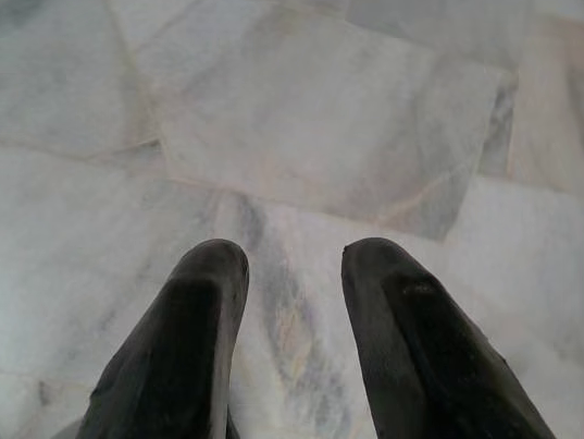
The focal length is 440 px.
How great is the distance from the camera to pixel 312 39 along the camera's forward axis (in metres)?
0.72

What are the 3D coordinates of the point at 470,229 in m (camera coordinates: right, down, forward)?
(0.285, 0.016, 0.711)

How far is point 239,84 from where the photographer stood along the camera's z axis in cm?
68.7

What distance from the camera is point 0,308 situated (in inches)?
22.86

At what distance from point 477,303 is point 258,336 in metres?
0.35

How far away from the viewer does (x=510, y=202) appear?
73.5 centimetres

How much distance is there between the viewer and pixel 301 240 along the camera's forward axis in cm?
66.4

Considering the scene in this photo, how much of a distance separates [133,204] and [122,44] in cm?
25.3

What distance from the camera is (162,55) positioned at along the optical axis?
0.68 meters

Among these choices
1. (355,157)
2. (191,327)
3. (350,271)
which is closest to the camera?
(191,327)

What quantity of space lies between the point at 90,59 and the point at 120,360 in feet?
2.32

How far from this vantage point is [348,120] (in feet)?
2.32

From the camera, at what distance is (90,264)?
23.93 inches

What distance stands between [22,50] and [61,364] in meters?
0.46

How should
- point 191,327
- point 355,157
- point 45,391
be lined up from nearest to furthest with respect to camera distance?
point 191,327, point 45,391, point 355,157

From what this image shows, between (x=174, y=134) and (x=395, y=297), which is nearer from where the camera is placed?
(x=395, y=297)

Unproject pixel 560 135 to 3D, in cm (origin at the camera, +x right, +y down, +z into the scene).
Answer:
(47.0, -14.7, 78.6)

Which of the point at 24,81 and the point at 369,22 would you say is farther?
the point at 369,22

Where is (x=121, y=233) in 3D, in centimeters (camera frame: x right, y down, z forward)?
(-24.7, 2.1, 62.1)

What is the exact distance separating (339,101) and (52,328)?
1.782 ft

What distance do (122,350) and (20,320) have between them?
0.64 m

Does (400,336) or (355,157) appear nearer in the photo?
(400,336)

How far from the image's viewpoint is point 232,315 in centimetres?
7.6
